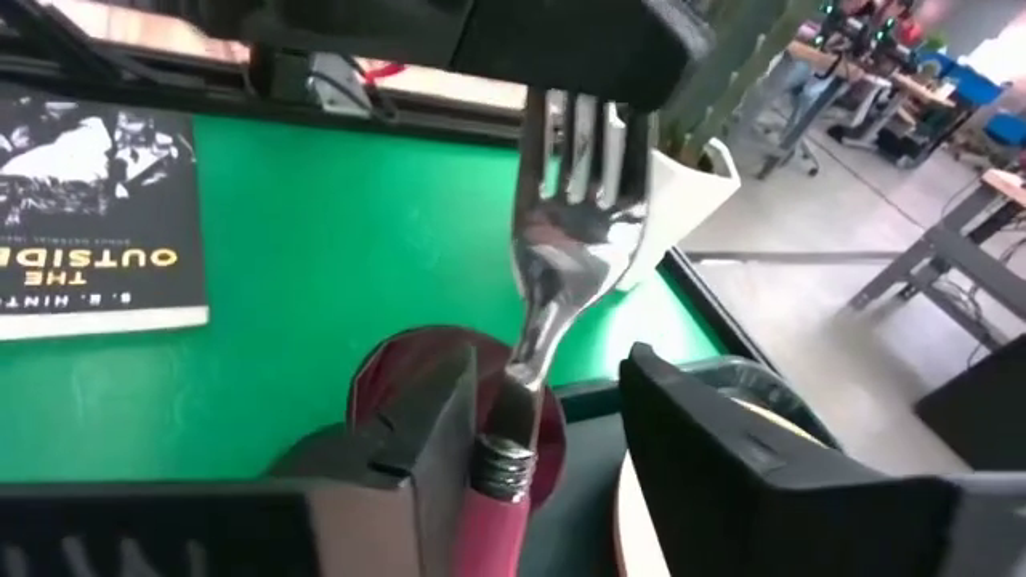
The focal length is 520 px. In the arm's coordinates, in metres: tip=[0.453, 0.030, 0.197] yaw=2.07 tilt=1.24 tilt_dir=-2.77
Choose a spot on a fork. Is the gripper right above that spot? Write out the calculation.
Fork: at (574, 233)
Going straight down, the gripper lands at: (561, 376)
Gap right in the picture ≈ -0.010 m, after correcting for the viewing angle (in raw pixels, the point is right of the landing spot)
Gap up in the picture ≈ 0.008 m
Picture right, in the arm's axes = (cos(yaw), sin(yaw)) = (cos(2.07), sin(2.07)) = (-0.479, 0.878)
Picture up, in the arm's axes = (-sin(yaw), cos(yaw)) = (-0.878, -0.479)
Move = gap right × picture right + gap up × picture up = -0.010 × (-0.479, 0.878) + 0.008 × (-0.878, -0.479) = (-0.002, -0.013) m
Goal = tip + move = (0.453, 0.030) + (-0.002, -0.013) = (0.451, 0.017) m
Length of the move = √((-0.002)² + (-0.013)²) = 0.013 m
Lined up (within 0.02 m)? 0.013 < 0.02, so yes
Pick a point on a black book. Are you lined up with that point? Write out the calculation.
Black book: at (101, 247)
Going straight down, the gripper lands at: (561, 376)
Gap right in the picture ≈ -0.211 m
Gap up in the picture ≈ 0.183 m
Picture right, in the arm's axes = (cos(yaw), sin(yaw)) = (cos(2.07), sin(2.07)) = (-0.479, 0.878)
Picture up, in the arm's axes = (-sin(yaw), cos(yaw)) = (-0.878, -0.479)
Move = gap right × picture right + gap up × picture up = -0.211 × (-0.479, 0.878) + 0.183 × (-0.878, -0.479) = (-0.060, -0.273) m
Goal = tip + move = (0.453, 0.030) + (-0.060, -0.273) = (0.393, -0.243) m
Length of the move = √((-0.060)² + (-0.273)²) = 0.280 m
Lined up (within 0.02 m)? 0.280 ≥ 0.02, so no
